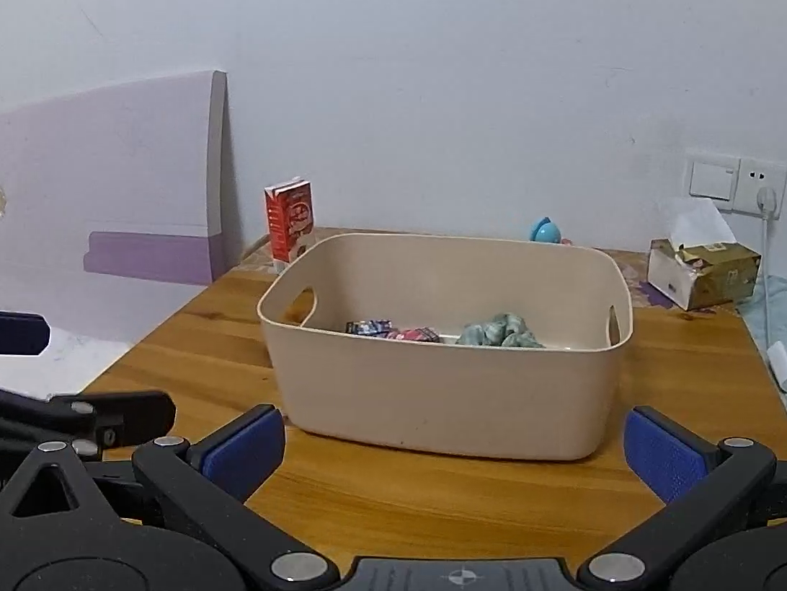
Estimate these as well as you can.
Question: The large beige bin at (x=412, y=395) is the target. Which way does the wall socket have to move in the image to reach it, right or left?
Answer: left

Question: Estimate the width of the large beige bin at (x=412, y=395): is it above 10 cm? Return a boolean.
Answer: True

Question: In screen terms, is the wall socket up or down from the large beige bin at (x=412, y=395)?
Answer: up

Question: From where the camera sits, is the large beige bin at (x=412, y=395) farther or closer than the wall socket?
Answer: closer

